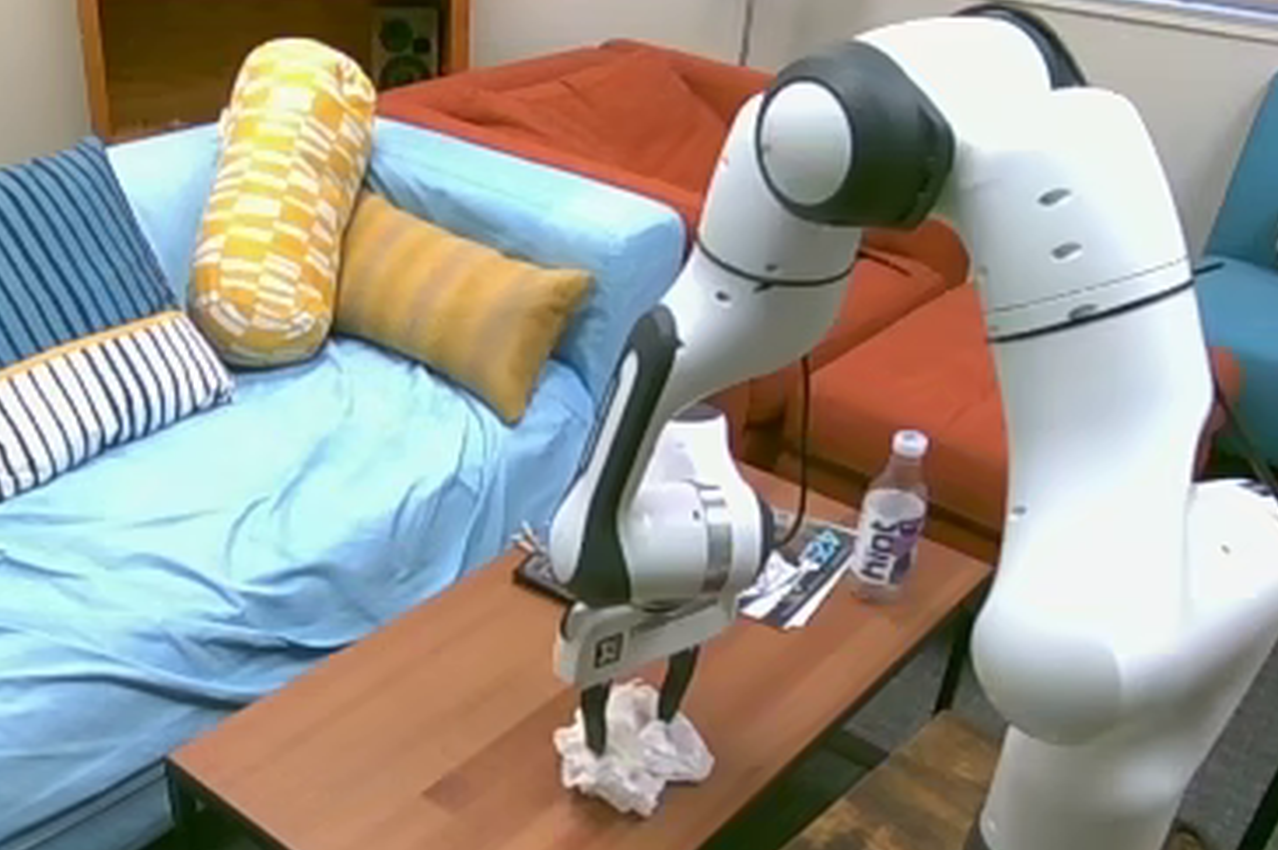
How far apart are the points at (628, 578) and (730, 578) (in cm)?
9.6
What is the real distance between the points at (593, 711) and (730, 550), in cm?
26.5
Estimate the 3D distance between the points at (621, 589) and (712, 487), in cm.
12.1
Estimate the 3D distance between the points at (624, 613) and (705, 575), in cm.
7.1
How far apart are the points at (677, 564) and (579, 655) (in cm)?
17.5
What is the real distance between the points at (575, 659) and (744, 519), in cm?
21.1
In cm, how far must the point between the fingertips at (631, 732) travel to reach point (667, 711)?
4.3
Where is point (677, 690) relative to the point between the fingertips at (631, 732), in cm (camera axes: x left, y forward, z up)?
-4.3, -1.1, 4.2
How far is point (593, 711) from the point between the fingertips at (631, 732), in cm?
7.3
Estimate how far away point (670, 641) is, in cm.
129.3
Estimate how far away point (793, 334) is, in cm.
97.2
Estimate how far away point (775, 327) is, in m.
0.97
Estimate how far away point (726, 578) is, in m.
1.11
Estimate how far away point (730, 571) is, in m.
1.11
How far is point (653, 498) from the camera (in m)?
1.05
